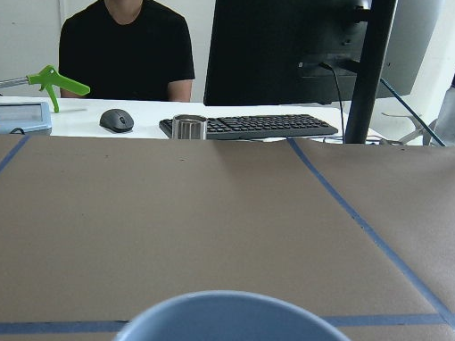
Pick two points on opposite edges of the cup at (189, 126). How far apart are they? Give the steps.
True size ≈ 5.6 cm
Endpoints: (172, 126), (206, 126)
Size in pixels = 206 - 172 = 34 px
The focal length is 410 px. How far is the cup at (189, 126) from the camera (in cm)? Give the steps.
Distance from the camera = focal length * true size / size in pixels = 410 * 5.6 / 34 = 67.5 cm
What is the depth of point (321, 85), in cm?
76.4
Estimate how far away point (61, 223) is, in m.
0.390
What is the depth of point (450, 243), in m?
0.400
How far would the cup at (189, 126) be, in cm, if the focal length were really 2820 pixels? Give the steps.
Distance from the camera = focal length * true size / size in pixels = 2820 * 5.6 / 34 = 464.5 cm
